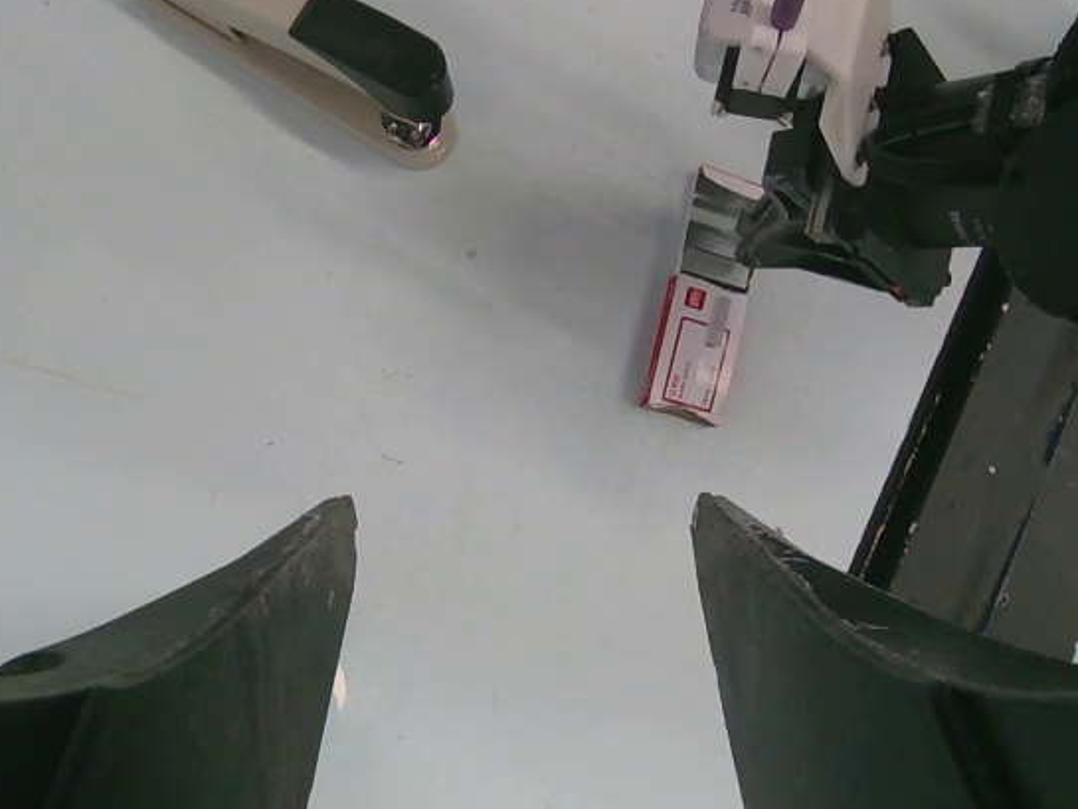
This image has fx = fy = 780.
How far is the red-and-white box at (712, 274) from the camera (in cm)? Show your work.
Real span ≈ 12.4 cm
Endpoints: (680, 416), (735, 177)
Span in pixels = √((735 - 680)² + (416 - 177)²) = 245 px
Distance = focal length × real span / span in pixels = 780 × 12.4 / 245 = 39.5 cm
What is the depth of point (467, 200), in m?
0.372
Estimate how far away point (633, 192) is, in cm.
38.9
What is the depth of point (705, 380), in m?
0.381
